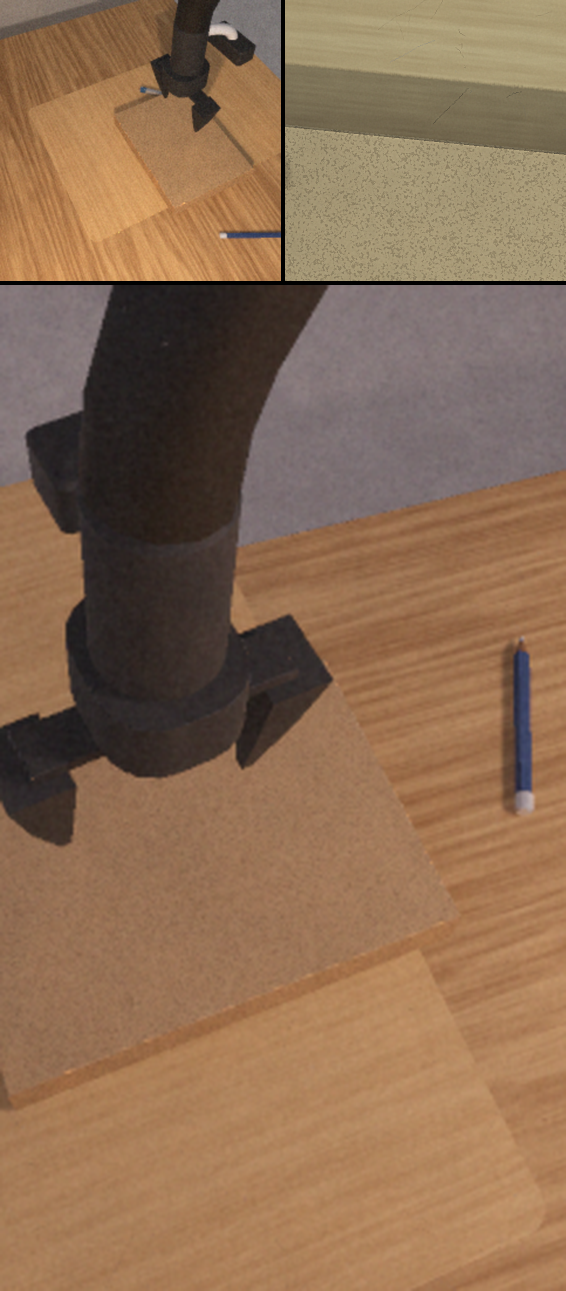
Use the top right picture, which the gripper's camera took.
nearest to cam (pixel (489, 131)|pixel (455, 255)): Pixel (455, 255)
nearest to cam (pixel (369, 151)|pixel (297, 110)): Pixel (369, 151)
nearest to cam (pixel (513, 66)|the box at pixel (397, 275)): The box at pixel (397, 275)
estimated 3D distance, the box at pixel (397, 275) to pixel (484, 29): 0.09 metres
